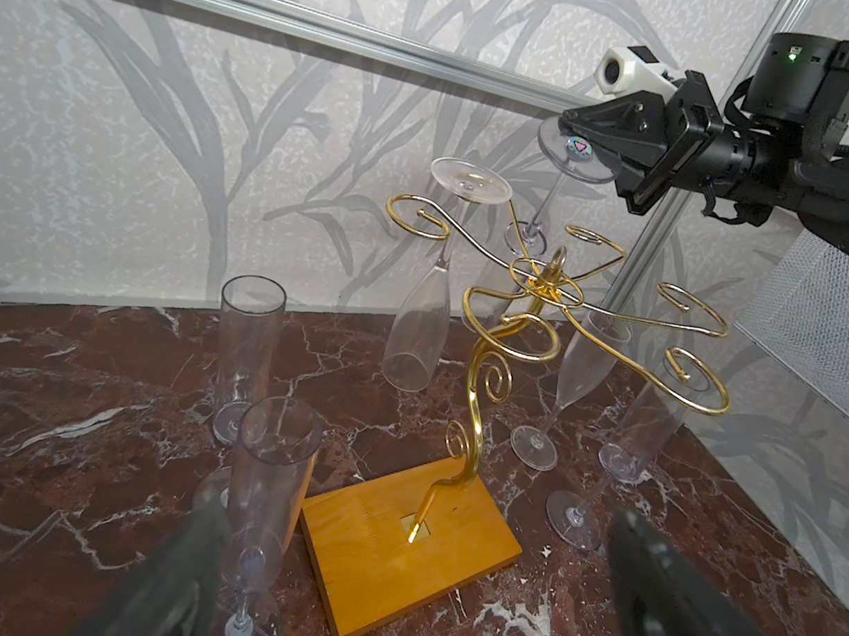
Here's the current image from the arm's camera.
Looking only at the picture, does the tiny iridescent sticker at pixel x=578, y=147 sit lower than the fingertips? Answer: no
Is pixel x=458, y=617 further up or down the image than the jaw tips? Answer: down
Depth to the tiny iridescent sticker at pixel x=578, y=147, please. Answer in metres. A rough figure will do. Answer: 0.38
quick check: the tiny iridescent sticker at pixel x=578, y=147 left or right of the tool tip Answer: right
